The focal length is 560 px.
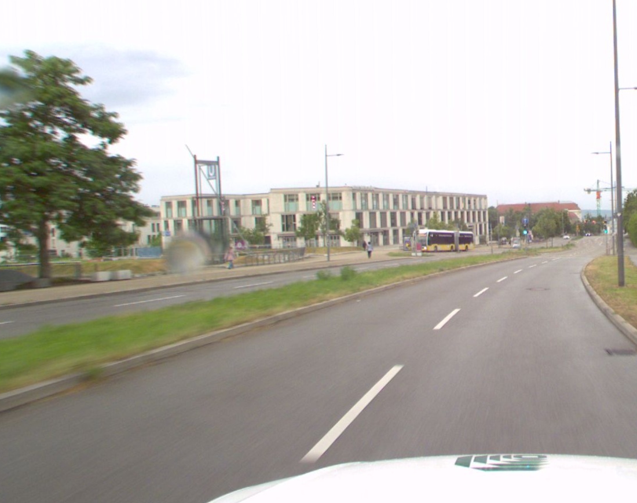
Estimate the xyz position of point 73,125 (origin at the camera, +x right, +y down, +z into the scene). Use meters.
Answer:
(-10.81, -5.94, 31.50)

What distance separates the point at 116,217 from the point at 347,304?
20344 millimetres

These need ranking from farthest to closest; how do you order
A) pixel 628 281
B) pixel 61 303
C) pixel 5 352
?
pixel 61 303, pixel 628 281, pixel 5 352

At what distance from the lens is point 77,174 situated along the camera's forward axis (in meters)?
30.3

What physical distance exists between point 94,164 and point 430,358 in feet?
86.3

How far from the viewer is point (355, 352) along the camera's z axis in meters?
8.24

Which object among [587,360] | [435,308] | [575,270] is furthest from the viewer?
[575,270]

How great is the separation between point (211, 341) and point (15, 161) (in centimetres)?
2471

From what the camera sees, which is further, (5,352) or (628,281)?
(628,281)

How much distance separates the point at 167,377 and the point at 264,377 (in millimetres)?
1155

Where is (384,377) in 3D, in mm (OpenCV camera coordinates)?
(796, 1426, 6518)

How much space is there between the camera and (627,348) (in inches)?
283

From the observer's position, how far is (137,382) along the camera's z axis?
23.9 ft

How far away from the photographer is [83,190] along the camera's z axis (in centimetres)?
3089

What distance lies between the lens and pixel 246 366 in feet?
25.3

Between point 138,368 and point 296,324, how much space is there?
3765mm

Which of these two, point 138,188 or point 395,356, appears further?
point 138,188

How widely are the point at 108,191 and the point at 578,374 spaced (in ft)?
105

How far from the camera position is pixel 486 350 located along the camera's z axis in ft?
25.7

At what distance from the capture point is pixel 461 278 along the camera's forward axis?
23.5 metres

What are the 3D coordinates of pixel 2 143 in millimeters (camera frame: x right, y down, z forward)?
(-12653, -4591, 29363)

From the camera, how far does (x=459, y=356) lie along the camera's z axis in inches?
297

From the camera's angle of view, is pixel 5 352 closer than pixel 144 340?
Yes
